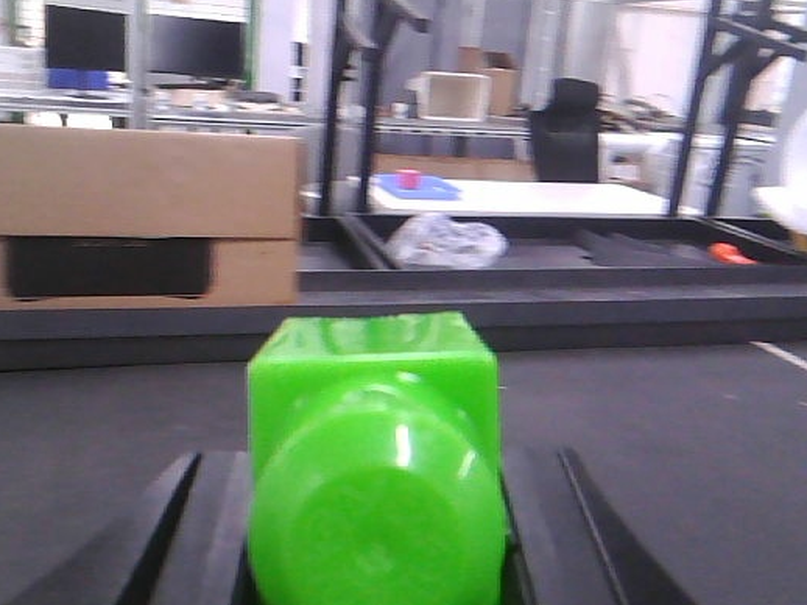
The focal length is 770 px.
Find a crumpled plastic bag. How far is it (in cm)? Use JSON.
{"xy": [430, 240], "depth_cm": 179.0}
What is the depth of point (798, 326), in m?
1.20
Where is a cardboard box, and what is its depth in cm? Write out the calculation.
Location: (95, 215)
Edges: (95, 130), (95, 307)
Size in the image = 307 - 130 = 177 px
Actual size ≈ 21.0 cm
Distance = focal length · actual size / size in the image = 770 · 21.0 / 177 = 91.4 cm
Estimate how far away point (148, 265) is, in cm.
93.2
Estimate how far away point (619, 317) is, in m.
1.09
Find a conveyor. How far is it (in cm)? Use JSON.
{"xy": [42, 442], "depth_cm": 76.6}
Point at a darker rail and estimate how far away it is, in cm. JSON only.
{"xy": [586, 315], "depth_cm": 107.7}
